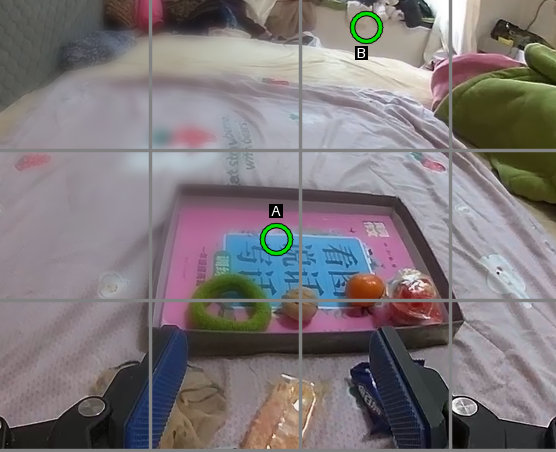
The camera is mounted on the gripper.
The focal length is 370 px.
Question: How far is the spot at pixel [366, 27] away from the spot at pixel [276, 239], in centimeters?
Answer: 272.5 centimeters

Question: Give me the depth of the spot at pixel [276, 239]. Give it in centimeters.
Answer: 44.9 centimeters

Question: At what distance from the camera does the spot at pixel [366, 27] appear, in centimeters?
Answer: 257.1 centimeters

